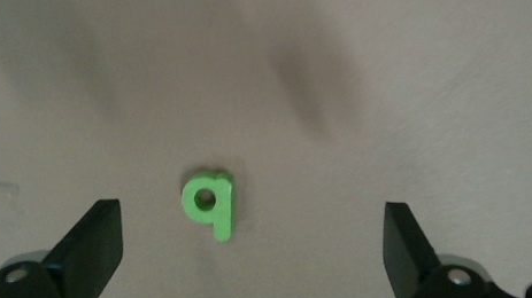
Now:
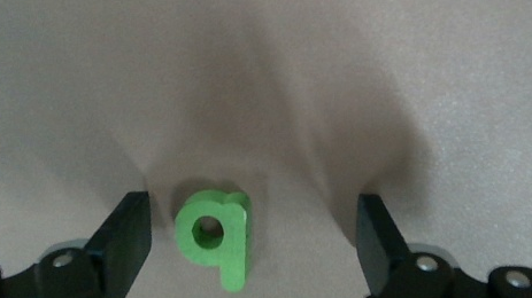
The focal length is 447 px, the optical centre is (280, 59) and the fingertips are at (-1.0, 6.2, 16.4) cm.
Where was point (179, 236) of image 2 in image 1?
[185, 203]
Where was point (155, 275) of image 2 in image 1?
[168, 232]
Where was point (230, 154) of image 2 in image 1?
[220, 145]
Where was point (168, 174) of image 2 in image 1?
[177, 160]
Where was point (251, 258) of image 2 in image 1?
[235, 217]
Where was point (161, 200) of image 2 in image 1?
[172, 178]
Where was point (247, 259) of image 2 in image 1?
[232, 218]
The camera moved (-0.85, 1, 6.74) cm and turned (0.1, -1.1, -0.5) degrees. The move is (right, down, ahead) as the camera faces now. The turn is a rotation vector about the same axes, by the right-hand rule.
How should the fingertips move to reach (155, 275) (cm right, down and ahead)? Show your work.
Match in image 1: (168, 232)
Lens distortion: small
Without the rotation = (168, 232) rotated by (-0.1, 1.1, 0.5) degrees = (176, 231)
Disparity in y = 231 - 275 = -44 px
Pixels from centre = 231 - 59 = 172 px
Depth = (focal length * move down - pixels from centre * move ahead) / disparity = (447 * 1 - 172 * 6.74) / (-44) = (447 - 1159.28) / (-44) = -712.28 / (-44) = 16.2 cm
Right of the camera = (x - centre x) * depth / focal length = (155 - 280) * 16.2 / 447 = -4.5 cm
Down from the camera = (y - centre y) * depth / focal length = (275 - 59) * 16.2 / 447 = 7.8 cm
Offset = (right, down, depth) - fingertips = (-4.5, 7.8, 16.2) - (-1.0, 6.2, 16.4) = (-3.5, 1.6, -0.2) cm
Would the fingertips close on that exact spot? maybe
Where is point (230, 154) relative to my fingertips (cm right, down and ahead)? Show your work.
Match in image 1: (220, 145)
Lens distortion: small
Without the rotation = (220, 145) rotated by (-0.1, 1.1, 0.5) degrees = (228, 145)
Disparity in y = 145 - 154 = -9 px, too small to triangulate
Depth by eye ≈ 14.7 cm
Right of the camera = (x - centre x) * depth / focal length = (230 - 280) * 14.7 / 447 = -1.6 cm
Down from the camera = (y - centre y) * depth / focal length = (154 - 59) * 14.7 / 447 = 3.1 cm
Offset = (right, down, depth) - fingertips = (-1.6, 3.1, 14.7) - (-1.0, 6.2, 16.4) = (-0.6, -3.1, -1.7) cm
Would the fingertips close on that exact spot? no
